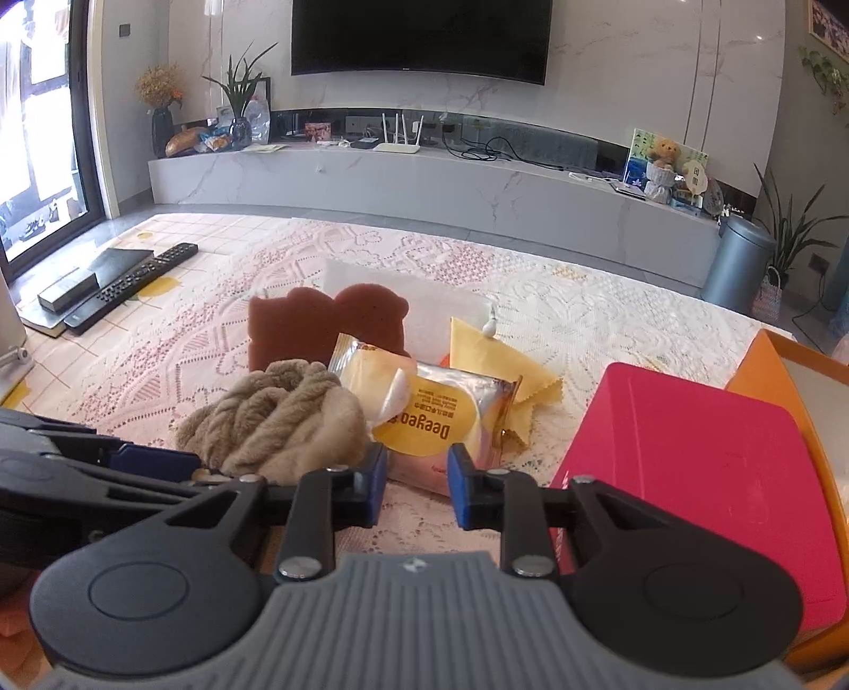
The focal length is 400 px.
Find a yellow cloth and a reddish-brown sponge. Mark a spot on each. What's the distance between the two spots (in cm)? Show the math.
Yellow cloth: at (476, 353), depth ~ 26.5 cm
Reddish-brown sponge: at (302, 324), depth ~ 27.0 cm
Difference across the image ~ 12.1 cm
Depth difference = 27.0 - 26.5 = 0.5 cm
Straight-line distance = sqrt(difference across the image**2 + depth difference**2) = sqrt(12.1**2 + 0.5**2) = 12.1 cm
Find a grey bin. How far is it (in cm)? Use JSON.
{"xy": [747, 248], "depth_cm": 106.5}
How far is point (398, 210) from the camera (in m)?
1.693
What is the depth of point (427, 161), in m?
1.524
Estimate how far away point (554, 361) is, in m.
0.332
